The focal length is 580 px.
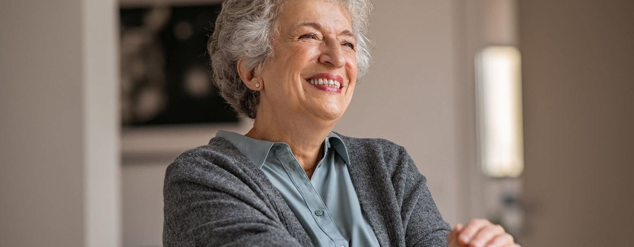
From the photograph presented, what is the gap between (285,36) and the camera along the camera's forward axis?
54.4 inches

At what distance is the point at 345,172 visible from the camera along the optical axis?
54.4 inches

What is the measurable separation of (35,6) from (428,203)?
199cm

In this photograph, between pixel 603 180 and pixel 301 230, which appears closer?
pixel 301 230

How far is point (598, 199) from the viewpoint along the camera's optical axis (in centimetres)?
320

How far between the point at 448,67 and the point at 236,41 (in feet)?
7.86

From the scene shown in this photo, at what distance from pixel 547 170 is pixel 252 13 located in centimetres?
276

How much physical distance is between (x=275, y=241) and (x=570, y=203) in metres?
2.88

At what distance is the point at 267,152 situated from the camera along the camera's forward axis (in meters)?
1.30

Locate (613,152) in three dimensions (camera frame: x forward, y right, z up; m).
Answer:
(3.11, 1.60, -0.16)

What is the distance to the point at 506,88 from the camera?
4219mm

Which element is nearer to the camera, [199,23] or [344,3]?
[344,3]

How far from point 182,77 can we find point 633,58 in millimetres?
2748

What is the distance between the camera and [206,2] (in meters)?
3.88

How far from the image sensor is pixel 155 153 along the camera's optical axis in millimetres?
3875

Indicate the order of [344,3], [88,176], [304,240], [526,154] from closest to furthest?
[304,240]
[344,3]
[88,176]
[526,154]

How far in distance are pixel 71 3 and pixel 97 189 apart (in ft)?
2.70

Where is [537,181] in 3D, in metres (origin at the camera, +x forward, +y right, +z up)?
(3.66, 1.40, -0.37)

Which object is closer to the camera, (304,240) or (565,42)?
(304,240)

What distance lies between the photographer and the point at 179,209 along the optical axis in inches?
44.8

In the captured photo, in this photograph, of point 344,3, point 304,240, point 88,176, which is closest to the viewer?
point 304,240

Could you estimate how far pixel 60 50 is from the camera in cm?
250

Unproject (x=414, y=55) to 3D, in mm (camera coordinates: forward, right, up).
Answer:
(3590, 609, 420)
